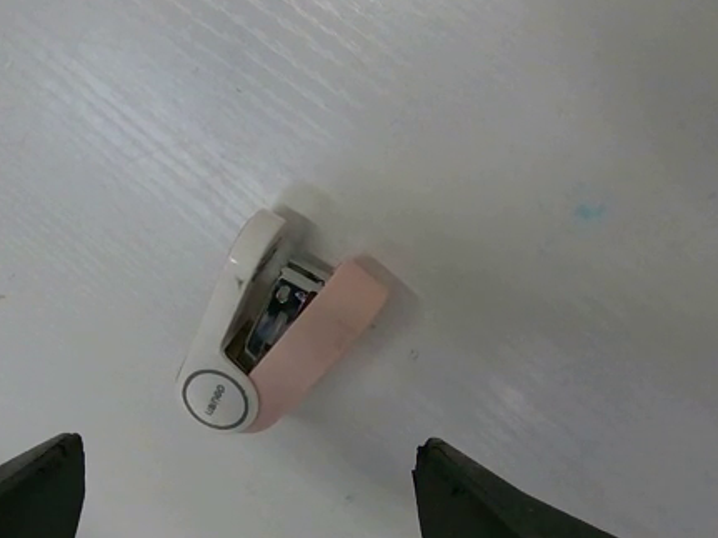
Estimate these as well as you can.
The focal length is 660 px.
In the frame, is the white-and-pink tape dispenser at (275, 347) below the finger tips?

no

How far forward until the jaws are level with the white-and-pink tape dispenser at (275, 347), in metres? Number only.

0.039

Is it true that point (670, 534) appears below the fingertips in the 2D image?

yes

